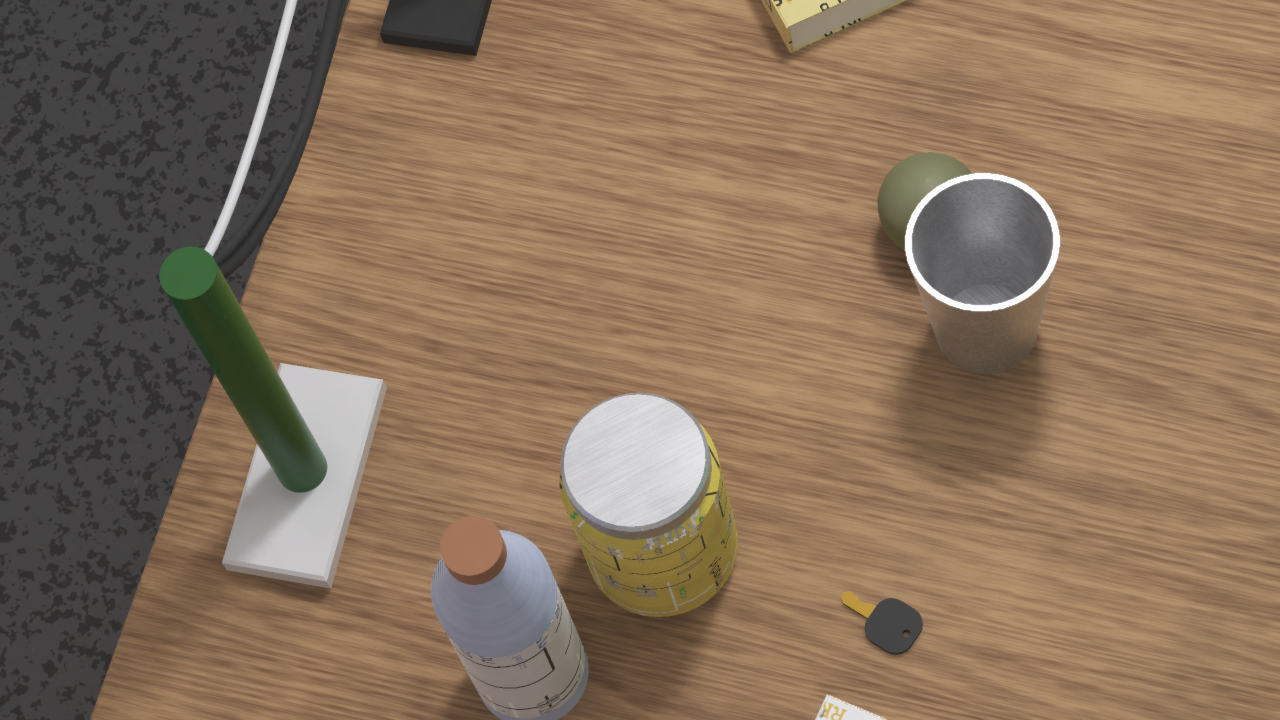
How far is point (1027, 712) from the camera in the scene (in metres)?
1.591

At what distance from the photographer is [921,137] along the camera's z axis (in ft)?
5.691

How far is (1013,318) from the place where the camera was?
159.0cm

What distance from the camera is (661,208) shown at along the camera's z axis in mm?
1736

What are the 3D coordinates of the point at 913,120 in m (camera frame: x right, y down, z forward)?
(0.153, -0.134, 1.740)

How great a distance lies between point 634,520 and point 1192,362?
1.100ft

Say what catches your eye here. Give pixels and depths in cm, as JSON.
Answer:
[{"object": "key", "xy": [887, 622], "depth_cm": 161.7}, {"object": "jar", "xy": [648, 504], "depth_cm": 152.9}]

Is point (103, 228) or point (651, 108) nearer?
point (651, 108)

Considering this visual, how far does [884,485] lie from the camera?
1.652 meters

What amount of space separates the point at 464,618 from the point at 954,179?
0.347m

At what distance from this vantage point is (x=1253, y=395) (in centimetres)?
164.7

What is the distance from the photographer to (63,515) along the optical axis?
8.934ft

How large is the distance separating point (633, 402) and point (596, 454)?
3.3cm

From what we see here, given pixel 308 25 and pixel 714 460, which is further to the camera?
pixel 308 25

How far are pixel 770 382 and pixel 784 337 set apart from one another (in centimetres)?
2.8

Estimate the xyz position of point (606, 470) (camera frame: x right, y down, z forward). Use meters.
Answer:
(-0.017, 0.055, 1.540)

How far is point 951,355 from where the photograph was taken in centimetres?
166.2
